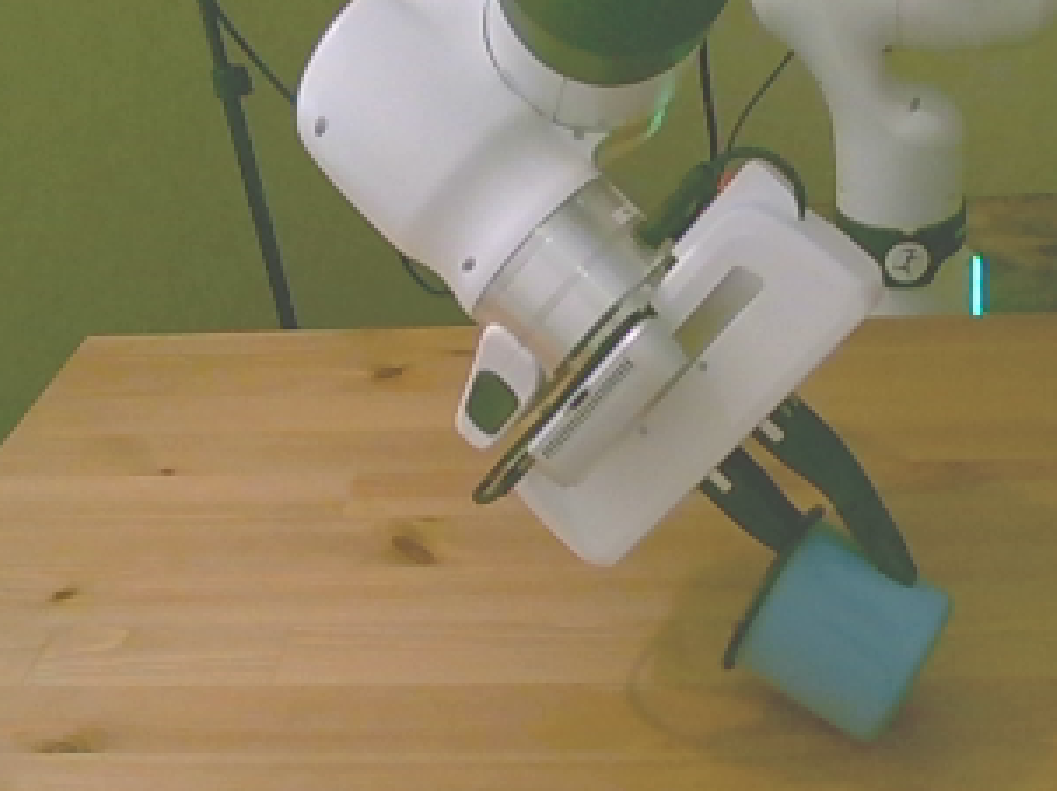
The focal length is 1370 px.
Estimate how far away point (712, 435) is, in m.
0.606
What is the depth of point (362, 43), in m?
0.577
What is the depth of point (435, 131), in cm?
57.2
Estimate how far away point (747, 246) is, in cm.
56.5
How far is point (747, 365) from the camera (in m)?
0.587
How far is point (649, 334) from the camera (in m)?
0.597
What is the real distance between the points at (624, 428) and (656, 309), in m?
0.061
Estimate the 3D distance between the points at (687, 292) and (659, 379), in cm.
4.6
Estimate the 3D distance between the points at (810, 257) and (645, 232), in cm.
7.8
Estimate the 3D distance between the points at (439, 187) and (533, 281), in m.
0.056
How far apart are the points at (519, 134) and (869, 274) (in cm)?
16.1
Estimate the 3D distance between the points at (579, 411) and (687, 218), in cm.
10.3
